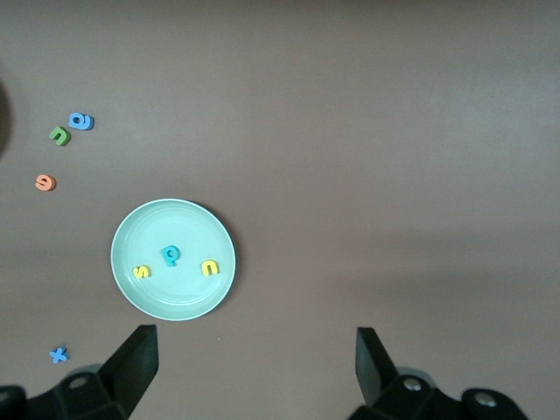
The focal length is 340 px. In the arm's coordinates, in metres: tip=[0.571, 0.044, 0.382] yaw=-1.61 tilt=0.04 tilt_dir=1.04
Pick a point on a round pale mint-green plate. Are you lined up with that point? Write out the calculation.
Round pale mint-green plate: pixel (178, 292)
Where the gripper would land: (281, 224)
Offset right in the image ≈ -0.173 m
Offset up in the image ≈ -0.113 m
Image right, in the arm's axes = (cos(yaw), sin(yaw)) = (cos(-1.61), sin(-1.61)) = (-0.039, -0.999)
Image up, in the arm's axes = (-sin(yaw), cos(yaw)) = (0.999, -0.039)
Move = offset right × image right + offset up × image up = -0.173 × (-0.039, -0.999) + (-0.113) × (0.999, -0.039) = (-0.106, 0.177) m
New position = tip + move = (0.571, 0.044) + (-0.106, 0.177) = (0.465, 0.221) m
Distance to move = √((-0.106)² + 0.177²) = 0.206 m
Lined up (within 0.02 m)? 0.206 ≥ 0.02, so no
